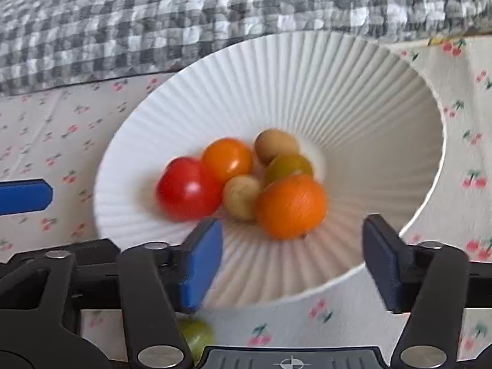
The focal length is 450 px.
(1) Measured horizontally, which side edge of the photo is a shorter distance from the white ribbed bowl @ (367, 121): left or right?
Solution: right
(2) Does dragging the white ribbed bowl @ (367, 121) leftward take it away from the middle of the image?
Solution: no
